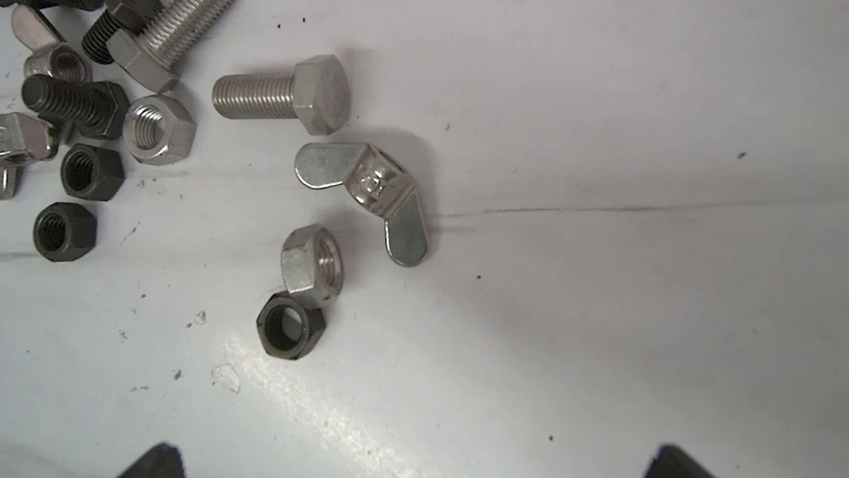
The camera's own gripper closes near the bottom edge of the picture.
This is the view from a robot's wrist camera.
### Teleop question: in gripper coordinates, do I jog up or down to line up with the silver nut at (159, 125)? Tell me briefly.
You'd move up.

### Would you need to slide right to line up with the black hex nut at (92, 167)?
no

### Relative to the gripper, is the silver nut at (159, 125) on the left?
yes

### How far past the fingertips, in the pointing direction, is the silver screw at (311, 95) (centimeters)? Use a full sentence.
Looking down the gripper's axis, the fingertips are behind the silver screw at (311, 95) by 9.4 cm.

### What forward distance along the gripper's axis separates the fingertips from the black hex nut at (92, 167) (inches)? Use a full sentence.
Only counting the approach direction, the black hex nut at (92, 167) is forward of the fingertip plane by 5.1 in.

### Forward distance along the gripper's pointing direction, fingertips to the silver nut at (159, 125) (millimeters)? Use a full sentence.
Ignoring sideways offset, the silver nut at (159, 125) is ahead of the fingertips along the approach axis by 126 mm.

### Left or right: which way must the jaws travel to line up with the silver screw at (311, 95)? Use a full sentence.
Relative to the end effector, the silver screw at (311, 95) falls on the left.

